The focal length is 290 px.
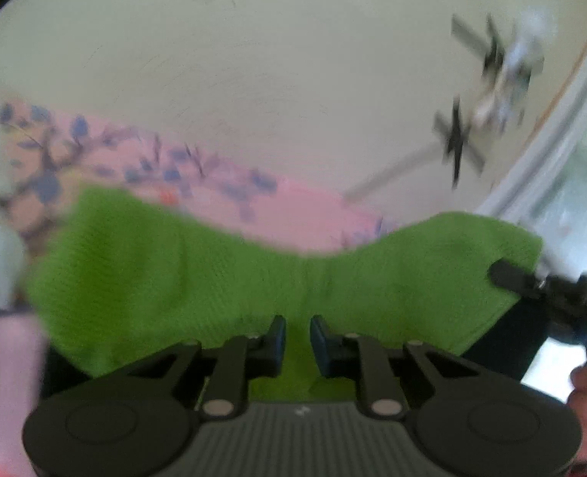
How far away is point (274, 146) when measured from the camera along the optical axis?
43.3 cm

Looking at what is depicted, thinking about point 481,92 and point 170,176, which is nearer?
point 170,176

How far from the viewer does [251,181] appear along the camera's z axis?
432mm

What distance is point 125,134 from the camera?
33.5 centimetres

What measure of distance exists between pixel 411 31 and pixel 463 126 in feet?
0.786

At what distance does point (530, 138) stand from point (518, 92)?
0.231 m

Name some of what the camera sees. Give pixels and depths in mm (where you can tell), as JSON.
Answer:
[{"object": "pale cream tabletop", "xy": [256, 77], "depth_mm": 350}, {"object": "bright green knitted garment", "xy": [226, 269]}]

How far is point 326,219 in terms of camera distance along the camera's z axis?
0.478 meters

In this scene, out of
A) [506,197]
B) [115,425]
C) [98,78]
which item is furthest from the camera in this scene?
[506,197]

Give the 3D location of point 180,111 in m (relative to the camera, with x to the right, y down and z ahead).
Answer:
(-0.160, -0.181, 0.351)

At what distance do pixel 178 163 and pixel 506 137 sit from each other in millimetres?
736

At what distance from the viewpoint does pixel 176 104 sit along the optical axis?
0.342m

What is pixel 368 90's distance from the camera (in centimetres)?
40.0

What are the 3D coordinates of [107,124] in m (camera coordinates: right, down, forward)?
(-0.268, -0.169, 0.321)

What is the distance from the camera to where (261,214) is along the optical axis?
0.372 m

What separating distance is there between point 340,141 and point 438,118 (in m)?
0.210

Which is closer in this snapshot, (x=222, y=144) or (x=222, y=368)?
(x=222, y=368)

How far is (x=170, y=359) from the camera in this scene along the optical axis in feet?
0.267
